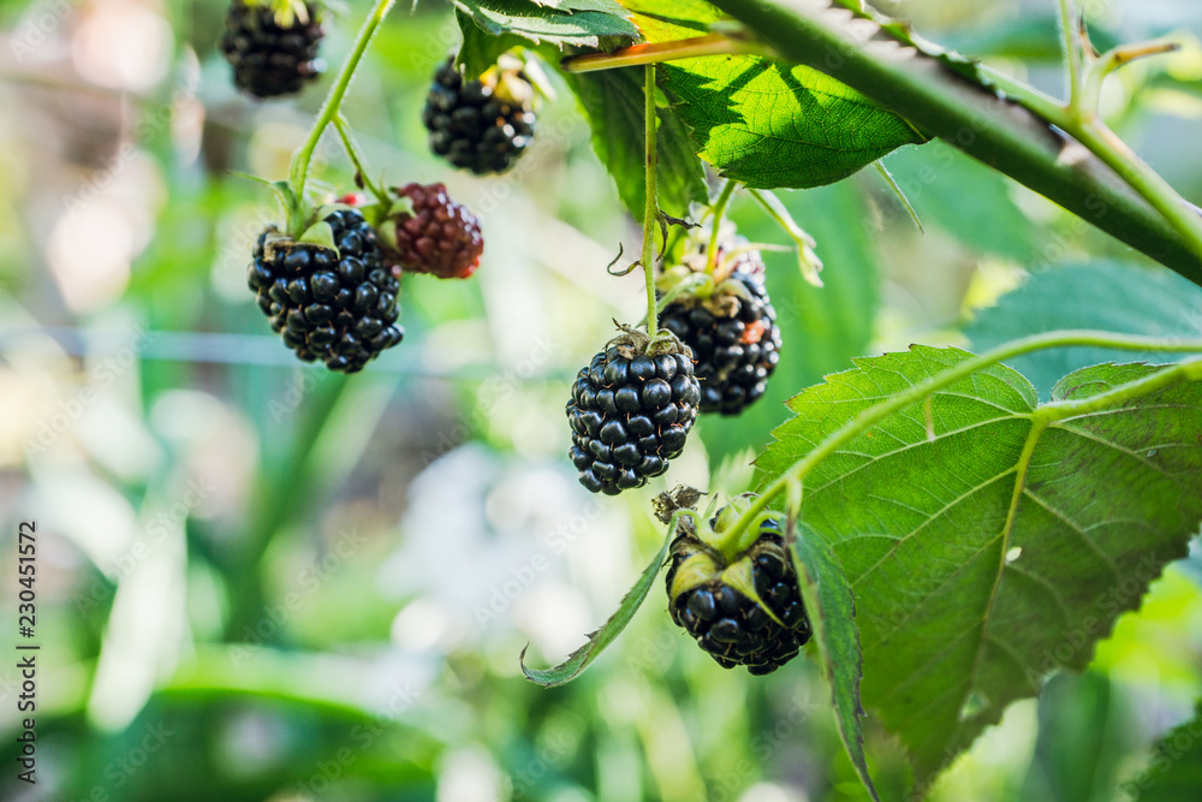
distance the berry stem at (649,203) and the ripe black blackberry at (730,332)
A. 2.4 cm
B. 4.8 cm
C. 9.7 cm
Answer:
B
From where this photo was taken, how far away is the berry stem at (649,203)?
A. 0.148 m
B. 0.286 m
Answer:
A
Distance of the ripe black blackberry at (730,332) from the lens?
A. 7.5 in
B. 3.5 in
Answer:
A
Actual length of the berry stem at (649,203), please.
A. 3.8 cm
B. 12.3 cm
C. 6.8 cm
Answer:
A
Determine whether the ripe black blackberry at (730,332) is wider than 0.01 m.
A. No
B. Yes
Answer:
B
